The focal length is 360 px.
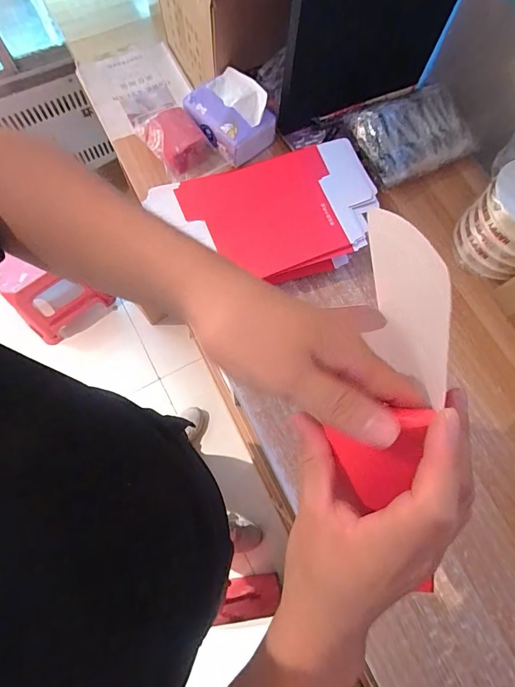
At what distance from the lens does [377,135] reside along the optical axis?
2.036ft

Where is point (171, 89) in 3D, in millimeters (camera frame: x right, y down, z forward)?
(-185, -546, 781)

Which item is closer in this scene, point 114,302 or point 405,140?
point 405,140

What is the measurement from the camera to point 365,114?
62.6 cm

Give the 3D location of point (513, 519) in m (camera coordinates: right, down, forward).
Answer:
(0.335, 0.230, 0.475)

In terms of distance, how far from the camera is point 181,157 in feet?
2.042

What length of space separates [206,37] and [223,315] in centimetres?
71.8

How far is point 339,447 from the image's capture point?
20.9cm

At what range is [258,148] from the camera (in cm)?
65.0

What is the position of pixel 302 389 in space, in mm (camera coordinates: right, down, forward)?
(19, 20, 158)

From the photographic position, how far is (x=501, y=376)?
1.788ft

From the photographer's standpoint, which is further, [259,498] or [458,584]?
[259,498]

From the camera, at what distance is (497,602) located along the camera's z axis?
0.454 meters

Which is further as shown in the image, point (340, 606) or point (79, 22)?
point (79, 22)

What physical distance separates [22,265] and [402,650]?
120.7 centimetres

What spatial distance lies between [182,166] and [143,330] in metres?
0.863

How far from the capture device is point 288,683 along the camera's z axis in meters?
0.192

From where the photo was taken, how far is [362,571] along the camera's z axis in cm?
17.1

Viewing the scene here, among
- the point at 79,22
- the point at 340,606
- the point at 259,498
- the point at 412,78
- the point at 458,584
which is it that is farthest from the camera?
the point at 259,498

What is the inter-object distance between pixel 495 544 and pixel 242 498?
2.864 ft

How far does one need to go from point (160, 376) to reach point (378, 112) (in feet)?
3.500

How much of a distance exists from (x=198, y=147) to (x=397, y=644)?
0.763 m

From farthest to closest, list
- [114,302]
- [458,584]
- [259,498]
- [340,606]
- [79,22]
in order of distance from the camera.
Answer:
[114,302]
[259,498]
[79,22]
[458,584]
[340,606]
